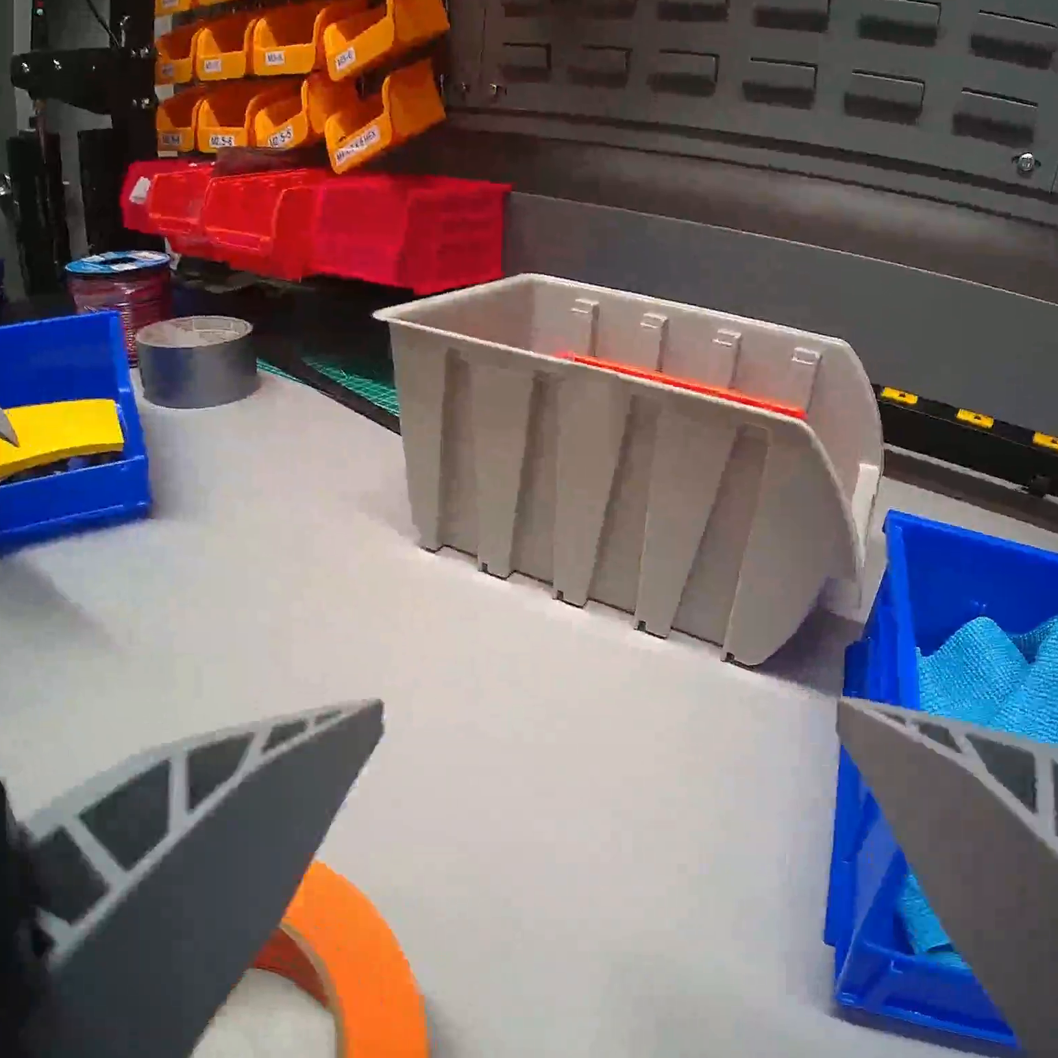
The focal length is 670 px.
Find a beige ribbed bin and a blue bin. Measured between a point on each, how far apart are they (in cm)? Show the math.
Beige ribbed bin: pixel (697, 513), depth ≈ 29.0 cm
Blue bin: pixel (947, 574), depth ≈ 28.9 cm
Gap in the image plane ≈ 11.6 cm
Depth gap = 29.0 − 28.9 = 0.1 cm
Distance = √(gap in the image plane² + depth gap²) = √(11.6² + 0.1²) = 11.6 cm
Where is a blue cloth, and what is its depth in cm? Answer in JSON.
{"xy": [1032, 683], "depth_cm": 25.7}
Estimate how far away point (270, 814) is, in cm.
7.6
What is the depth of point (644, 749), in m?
0.273
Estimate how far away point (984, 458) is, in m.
0.439
